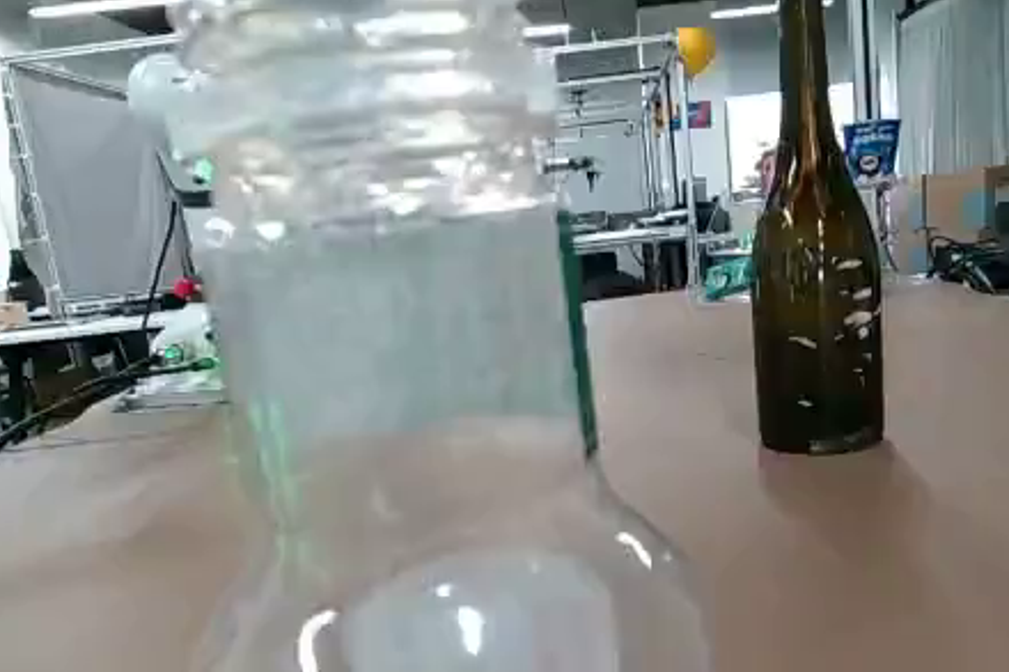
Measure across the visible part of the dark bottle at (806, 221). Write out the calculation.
Actual size ≈ 6.9 cm
Endpoints: (759, 223), (867, 219)
Size in the image = √((867 - 759)² + (223 - 219)²) = 108 px
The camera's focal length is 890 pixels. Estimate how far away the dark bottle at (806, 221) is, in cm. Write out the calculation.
Depth = focal length · actual size / size in the image = 890 · 6.9 / 108 = 56.9 cm
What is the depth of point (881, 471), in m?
0.55
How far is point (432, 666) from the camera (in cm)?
10.3
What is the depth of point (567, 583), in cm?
11.0
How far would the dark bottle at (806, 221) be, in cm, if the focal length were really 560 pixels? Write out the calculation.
Depth = focal length · actual size / size in the image = 560 · 6.9 / 108 = 35.8 cm
